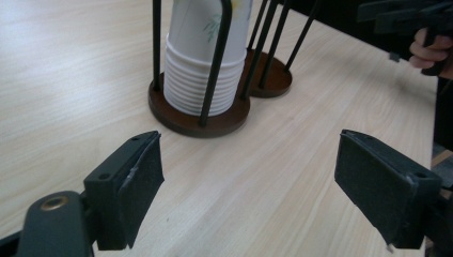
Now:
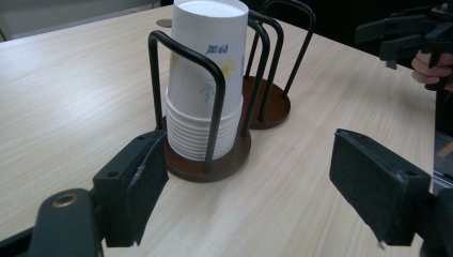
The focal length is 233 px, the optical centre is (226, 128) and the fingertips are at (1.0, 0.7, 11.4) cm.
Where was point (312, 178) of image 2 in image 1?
[310, 146]
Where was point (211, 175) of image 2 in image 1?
[206, 130]
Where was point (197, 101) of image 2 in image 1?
[199, 40]
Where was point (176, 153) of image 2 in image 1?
[171, 106]
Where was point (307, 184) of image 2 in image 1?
[304, 151]
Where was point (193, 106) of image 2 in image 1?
[195, 46]
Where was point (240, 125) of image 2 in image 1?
[241, 86]
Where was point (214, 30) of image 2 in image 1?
out of view
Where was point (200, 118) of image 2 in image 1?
[200, 61]
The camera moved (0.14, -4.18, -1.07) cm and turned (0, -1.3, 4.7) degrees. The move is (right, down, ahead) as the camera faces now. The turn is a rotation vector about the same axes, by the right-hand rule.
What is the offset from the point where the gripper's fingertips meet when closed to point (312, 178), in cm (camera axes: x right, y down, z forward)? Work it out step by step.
Match in image 1: (310, 146)
Lens distortion: small
With the camera's turn undone = (310, 146) rotated by (0, 1.3, -4.7) degrees = (317, 139)
Parallax in y = 139 - 178 = -39 px
Pixels from centre = 139 - 128 = 11 px
Depth = (focal length * move down - pixels from centre * move ahead) / parallax = (233 * (-4.18) - 11 * (-1.07)) / (-39) = (-973.94 - (-11.77)) / (-39) = -962.17 / (-39) = 24.7 cm
Right of the camera = (x - centre x) * depth / focal length = (312 - 226) * 24.7 / 233 = 9.1 cm
Down from the camera = (y - centre y) * depth / focal length = (178 - 128) * 24.7 / 233 = 5.3 cm
From the fingertips = (right, down, depth) - fingertips = (9.1, 5.3, 24.7) - (1.0, 0.7, 11.4) = (8.1, 4.6, 13.3) cm
Would closing now pinch that exact spot? no
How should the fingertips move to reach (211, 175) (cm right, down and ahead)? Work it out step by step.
Match in image 1: (206, 130)
Lens distortion: small
With the camera's turn undone = (206, 130) rotated by (0, 1.3, -4.7) degrees = (212, 131)
Parallax in y = 131 - 175 = -44 px
Pixels from centre = 131 - 128 = 3 px
Depth = (focal length * move down - pixels from centre * move ahead) / parallax = (233 * (-4.18) - 3 * (-1.07)) / (-44) = (-973.94 - (-3.21)) / (-44) = -970.73 / (-44) = 22.1 cm
Right of the camera = (x - centre x) * depth / focal length = (211 - 226) * 22.1 / 233 = -1.4 cm
Down from the camera = (y - centre y) * depth / focal length = (175 - 128) * 22.1 / 233 = 4.5 cm
From the fingertips = (right, down, depth) - fingertips = (-1.4, 4.5, 22.1) - (1.0, 0.7, 11.4) = (-2.4, 3.8, 10.7) cm
Would closing now pinch that exact spot? no
